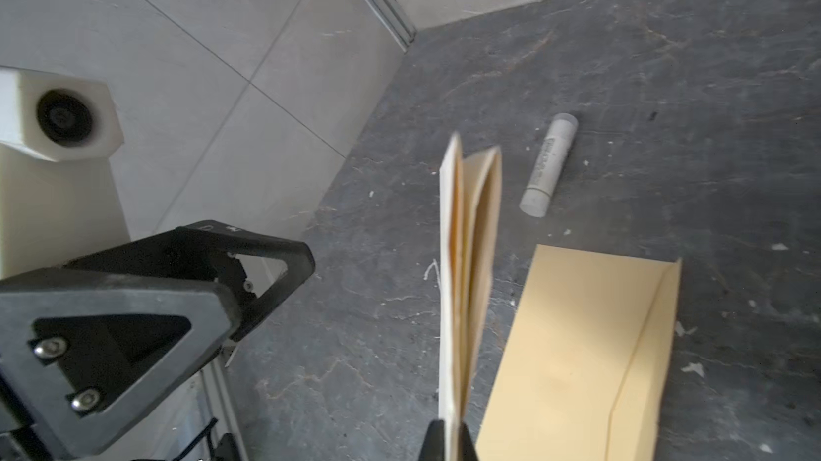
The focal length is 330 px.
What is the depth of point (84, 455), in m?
0.123
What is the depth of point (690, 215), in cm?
24.8
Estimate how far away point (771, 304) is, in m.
0.203
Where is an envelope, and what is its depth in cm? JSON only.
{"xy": [565, 442], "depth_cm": 23.8}
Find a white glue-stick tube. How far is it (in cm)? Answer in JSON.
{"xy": [558, 137], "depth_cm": 32.1}
